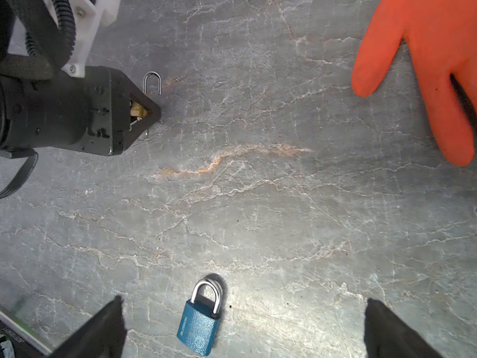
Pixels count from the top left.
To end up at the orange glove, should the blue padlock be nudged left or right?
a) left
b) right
b)
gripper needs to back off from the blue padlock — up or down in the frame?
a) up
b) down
a)
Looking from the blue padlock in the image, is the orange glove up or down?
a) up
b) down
a)
